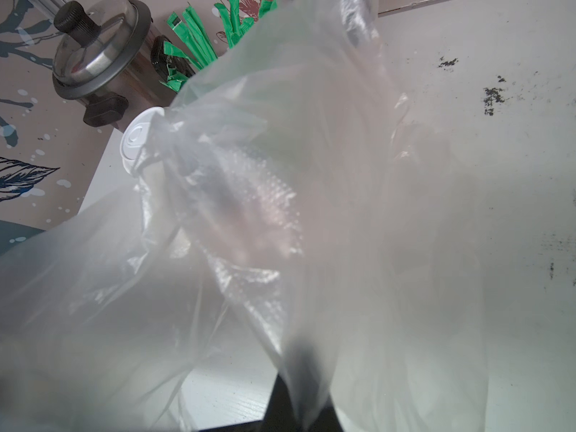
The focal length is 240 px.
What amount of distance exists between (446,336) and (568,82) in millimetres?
359

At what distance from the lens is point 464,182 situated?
312 millimetres

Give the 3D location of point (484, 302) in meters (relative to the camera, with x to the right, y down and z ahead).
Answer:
(0.224, 0.091, 0.265)

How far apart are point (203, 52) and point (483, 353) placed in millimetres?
451

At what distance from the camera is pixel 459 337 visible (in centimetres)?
26.3

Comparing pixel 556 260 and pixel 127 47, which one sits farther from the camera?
pixel 127 47

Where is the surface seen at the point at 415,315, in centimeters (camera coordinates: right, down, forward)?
(15.1, 11.0, 28.0)

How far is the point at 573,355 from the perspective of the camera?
22.6cm

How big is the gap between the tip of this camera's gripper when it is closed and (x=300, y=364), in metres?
0.018

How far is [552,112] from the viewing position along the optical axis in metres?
0.302

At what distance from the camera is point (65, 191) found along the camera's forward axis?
629 millimetres

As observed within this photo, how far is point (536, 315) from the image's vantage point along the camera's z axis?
0.245 m

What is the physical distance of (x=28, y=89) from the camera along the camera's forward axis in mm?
565

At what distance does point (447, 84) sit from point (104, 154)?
760 millimetres

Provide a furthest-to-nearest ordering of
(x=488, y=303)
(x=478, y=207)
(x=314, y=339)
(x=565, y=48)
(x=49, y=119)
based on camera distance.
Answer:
(x=49, y=119) → (x=565, y=48) → (x=478, y=207) → (x=488, y=303) → (x=314, y=339)

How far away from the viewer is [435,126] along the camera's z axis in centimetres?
35.2

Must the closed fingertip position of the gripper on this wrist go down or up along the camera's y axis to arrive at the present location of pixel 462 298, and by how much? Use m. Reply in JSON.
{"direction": "down", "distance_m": 0.040}

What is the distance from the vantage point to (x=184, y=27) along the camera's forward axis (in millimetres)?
284

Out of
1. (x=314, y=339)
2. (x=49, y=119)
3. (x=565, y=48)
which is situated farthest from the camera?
(x=49, y=119)

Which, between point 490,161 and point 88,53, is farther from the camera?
point 88,53

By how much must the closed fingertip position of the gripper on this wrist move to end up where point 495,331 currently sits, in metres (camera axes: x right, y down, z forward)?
(0.221, 0.068, 0.158)

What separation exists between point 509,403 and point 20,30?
1.022m

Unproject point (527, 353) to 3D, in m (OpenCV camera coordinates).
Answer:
(0.248, 0.133, 0.239)

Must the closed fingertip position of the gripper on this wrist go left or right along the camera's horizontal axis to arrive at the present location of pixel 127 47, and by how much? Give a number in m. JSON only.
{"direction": "left", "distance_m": 0.254}

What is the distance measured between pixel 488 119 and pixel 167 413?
23.20 inches

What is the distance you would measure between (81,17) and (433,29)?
22.67 inches

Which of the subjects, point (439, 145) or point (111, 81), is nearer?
point (439, 145)
